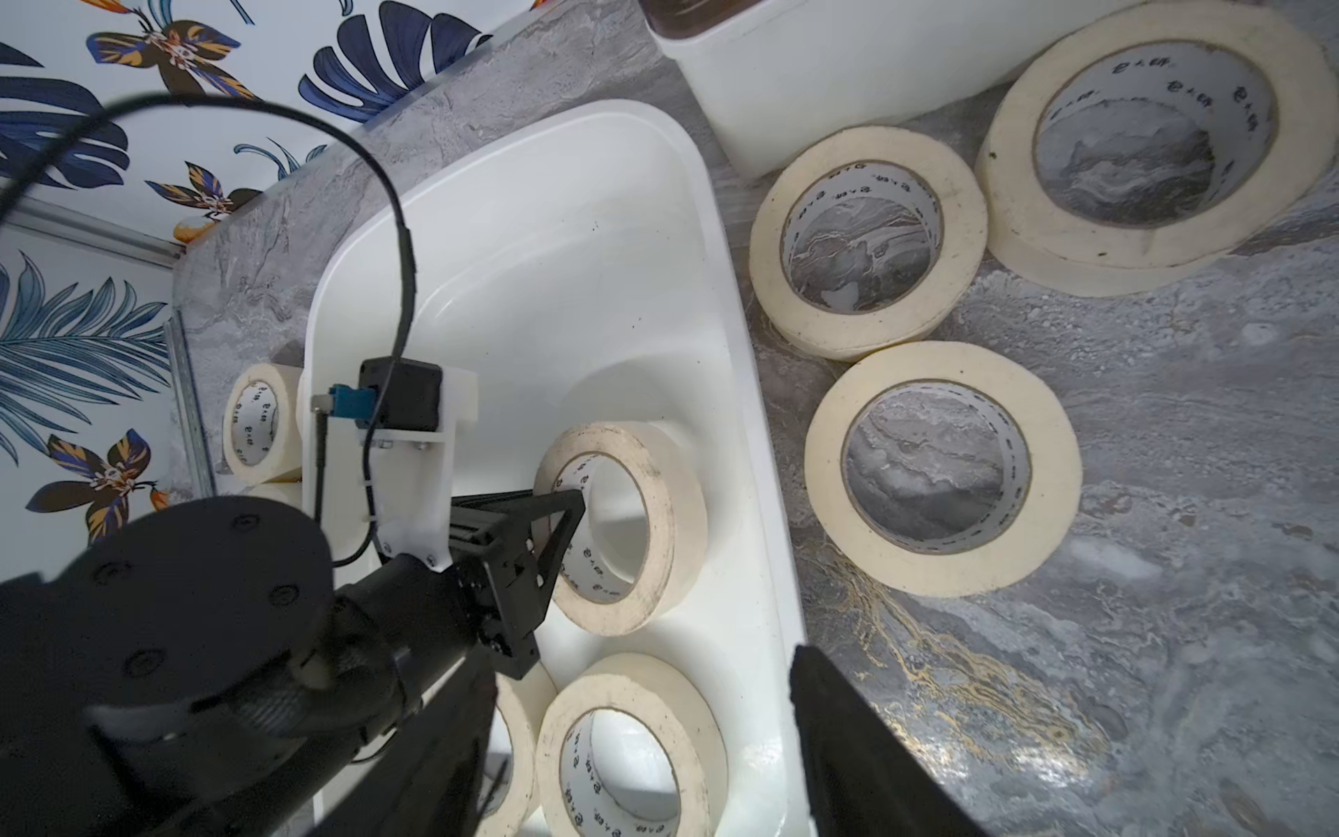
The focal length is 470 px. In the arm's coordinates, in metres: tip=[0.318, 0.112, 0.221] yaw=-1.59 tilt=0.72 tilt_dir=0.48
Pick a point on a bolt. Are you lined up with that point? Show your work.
Bolt: at (141, 664)
Spot straight below the gripper: (785, 552)
Offset right in the image ≈ -0.136 m
Offset up in the image ≈ -0.009 m
Image right, in the arm's axes = (cos(yaw), sin(yaw)) = (cos(-1.59), sin(-1.59)) = (-0.019, -1.000)
Image up, in the arm's axes = (-sin(yaw), cos(yaw)) = (1.000, -0.019)
Move = offset right × image right + offset up × image up = -0.136 × (-0.019, -1.000) + (-0.009) × (1.000, -0.019) = (-0.006, 0.136) m
Target = tip + move = (0.318, 0.112) + (-0.006, 0.136) = (0.312, 0.248) m
Length of the move = √((-0.006)² + 0.136²) = 0.136 m
Lined up (within 0.02 m)? 0.136 ≥ 0.02, so no
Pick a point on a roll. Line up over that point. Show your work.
Roll: at (867, 245)
Spot straight below the gripper: (785, 552)
Offset right in the image ≈ 0.056 m
Offset up in the image ≈ 0.174 m
Image right, in the arm's axes = (cos(yaw), sin(yaw)) = (cos(-1.59), sin(-1.59)) = (-0.019, -1.000)
Image up, in the arm's axes = (-sin(yaw), cos(yaw)) = (1.000, -0.019)
Move = offset right × image right + offset up × image up = 0.056 × (-0.019, -1.000) + 0.174 × (1.000, -0.019) = (0.173, -0.059) m
Target = tip + move = (0.318, 0.112) + (0.173, -0.059) = (0.491, 0.053) m
Length of the move = √(0.173² + (-0.059)²) = 0.183 m
Lined up before moving (within 0.02 m)? 0.183 ≥ 0.02, so no
